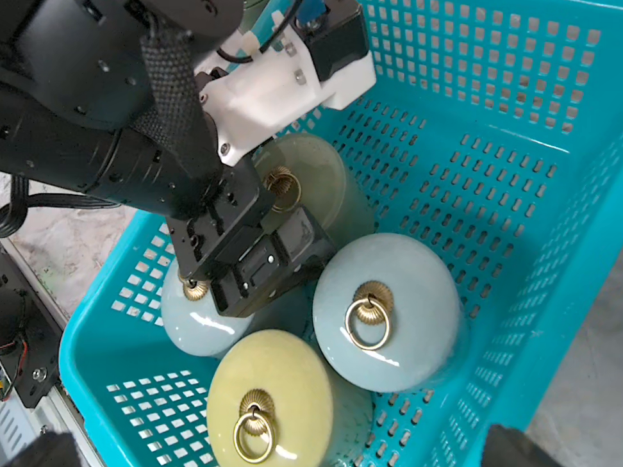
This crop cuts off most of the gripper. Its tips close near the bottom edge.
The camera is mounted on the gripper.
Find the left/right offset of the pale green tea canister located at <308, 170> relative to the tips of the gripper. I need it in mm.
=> Right 15 mm
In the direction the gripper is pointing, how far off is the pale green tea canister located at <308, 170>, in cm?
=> 20.0 cm
